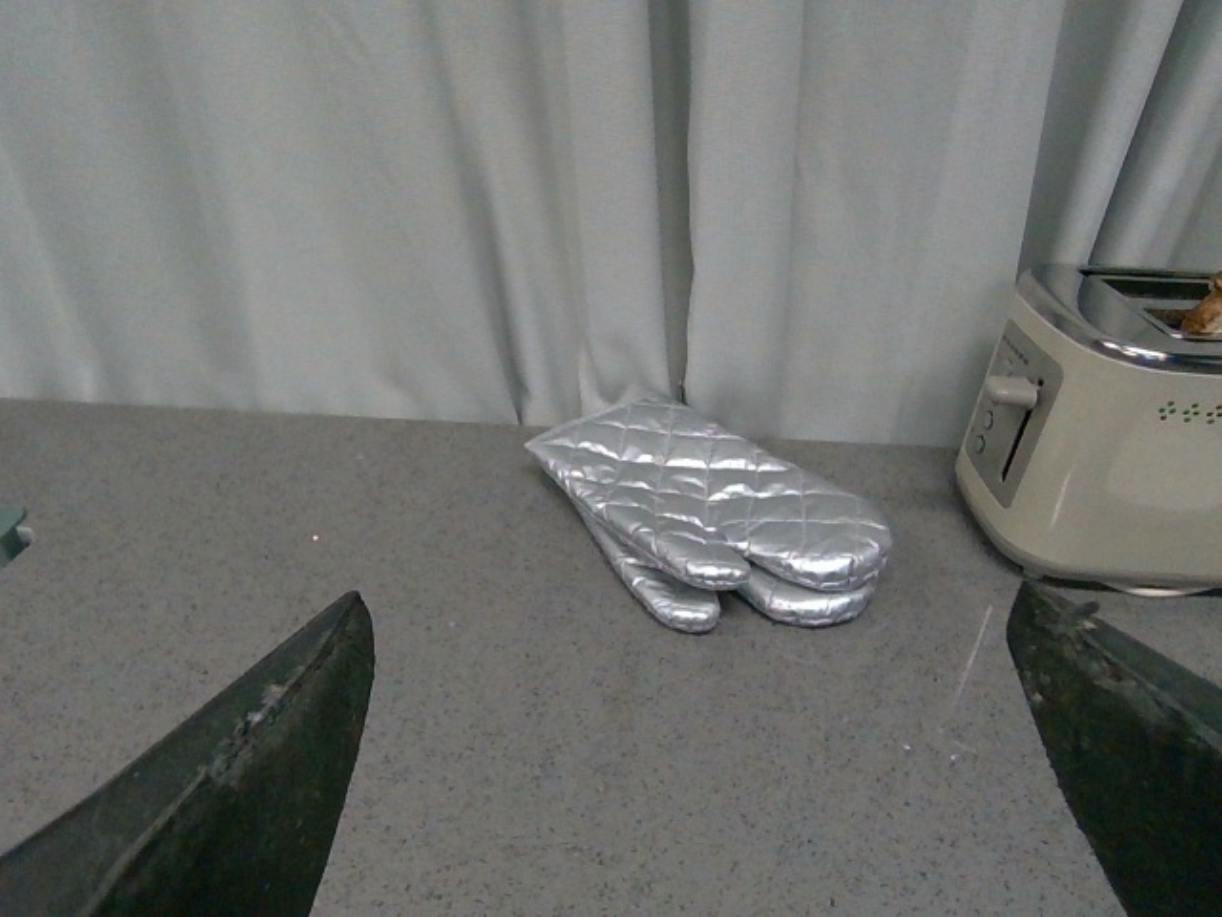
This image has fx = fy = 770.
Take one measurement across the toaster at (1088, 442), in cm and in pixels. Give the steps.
True size ≈ 22.5 cm
Edge pixels: (1088, 268), (1088, 579)
Apparent size = 579 − 268 = 311 px
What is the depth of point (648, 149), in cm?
57.1
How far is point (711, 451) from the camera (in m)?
0.612
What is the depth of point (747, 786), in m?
0.395
